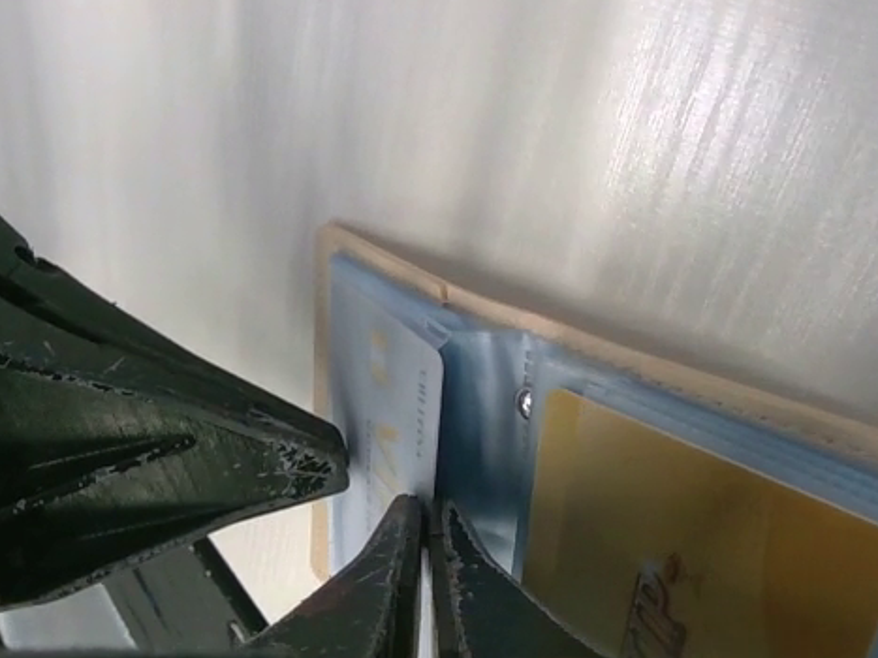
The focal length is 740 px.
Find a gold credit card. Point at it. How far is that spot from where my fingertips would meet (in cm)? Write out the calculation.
Where the fingertips would meet: pixel (428, 510), depth: about 14.9 cm
Gold credit card: pixel (675, 555), depth: about 11.3 cm
Ahead = object depth - fingertip depth = 11.3 - 14.9 = -3.6 cm
Right of the fingertips: about 3.9 cm
Down from the fingertips: about 0.2 cm
Straight-line distance = sqrt(ahead^2 + right^2 + down^2) = sqrt((-3.6)^2 + 3.9^2 + 0.2^2) = 5.3 cm
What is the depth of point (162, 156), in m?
0.247
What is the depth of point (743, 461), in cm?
10.3
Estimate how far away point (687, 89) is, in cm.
10.4
